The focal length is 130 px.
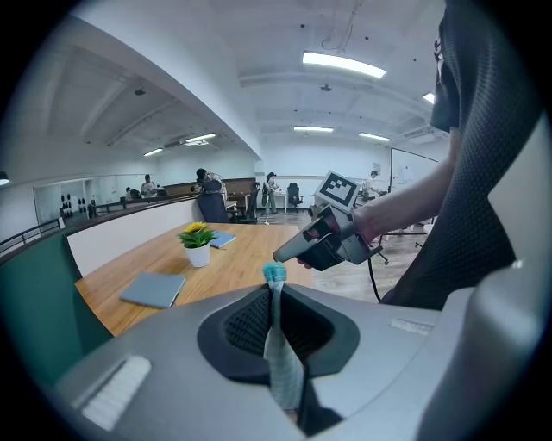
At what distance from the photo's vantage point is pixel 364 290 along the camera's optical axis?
125.4 centimetres

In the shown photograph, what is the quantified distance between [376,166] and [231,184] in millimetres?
5854

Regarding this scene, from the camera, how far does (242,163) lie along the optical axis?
461.5cm

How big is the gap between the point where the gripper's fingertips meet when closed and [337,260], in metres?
0.164

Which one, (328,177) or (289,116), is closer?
(328,177)

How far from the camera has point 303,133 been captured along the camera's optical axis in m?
4.260

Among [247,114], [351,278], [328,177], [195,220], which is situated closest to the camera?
[328,177]

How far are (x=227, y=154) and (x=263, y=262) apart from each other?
510.9 cm

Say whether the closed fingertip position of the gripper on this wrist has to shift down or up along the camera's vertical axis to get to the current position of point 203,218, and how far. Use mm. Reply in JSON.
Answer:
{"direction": "up", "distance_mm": 60}

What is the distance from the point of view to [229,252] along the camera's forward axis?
60.8cm

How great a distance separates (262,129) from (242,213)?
3.433 metres

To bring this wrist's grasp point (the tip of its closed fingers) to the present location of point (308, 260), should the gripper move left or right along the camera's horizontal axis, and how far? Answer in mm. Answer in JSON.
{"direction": "right", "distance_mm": 54}

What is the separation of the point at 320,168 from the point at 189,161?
520.9 cm

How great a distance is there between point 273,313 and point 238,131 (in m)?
2.944

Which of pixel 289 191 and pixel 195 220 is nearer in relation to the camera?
pixel 195 220

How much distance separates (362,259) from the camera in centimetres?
18.5

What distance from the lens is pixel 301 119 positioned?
3483 millimetres

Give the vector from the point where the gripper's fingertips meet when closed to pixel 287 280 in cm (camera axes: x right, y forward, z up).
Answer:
(3.4, 32.4, -16.5)

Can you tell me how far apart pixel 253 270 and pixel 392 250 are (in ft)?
9.430

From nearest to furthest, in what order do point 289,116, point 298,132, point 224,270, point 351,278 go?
point 224,270
point 351,278
point 289,116
point 298,132

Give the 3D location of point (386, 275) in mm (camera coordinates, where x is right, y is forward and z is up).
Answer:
(1550, 1409, -789)

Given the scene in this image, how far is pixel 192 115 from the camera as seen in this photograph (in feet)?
8.787

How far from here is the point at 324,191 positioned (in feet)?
0.668

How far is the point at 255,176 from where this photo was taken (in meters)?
4.753

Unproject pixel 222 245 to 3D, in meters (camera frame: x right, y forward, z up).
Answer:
(-0.289, 0.664, -0.146)

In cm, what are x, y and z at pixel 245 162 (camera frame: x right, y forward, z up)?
(-114.7, 460.6, 213.7)
